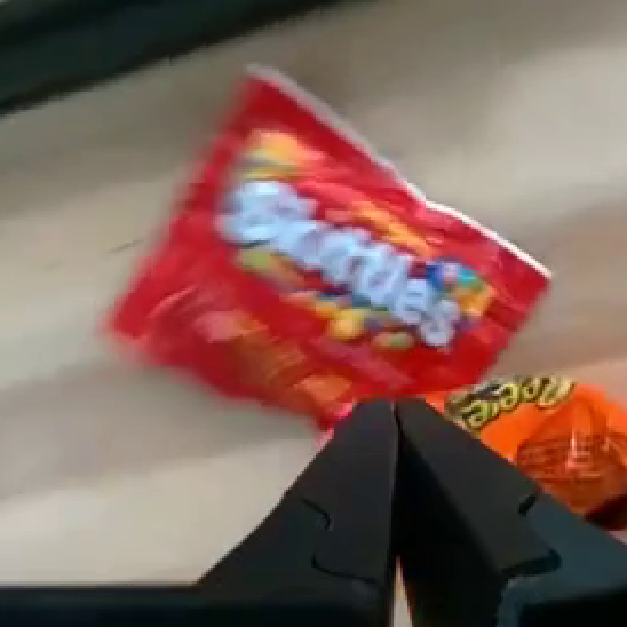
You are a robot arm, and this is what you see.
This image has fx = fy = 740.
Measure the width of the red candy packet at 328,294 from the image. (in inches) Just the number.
3.0
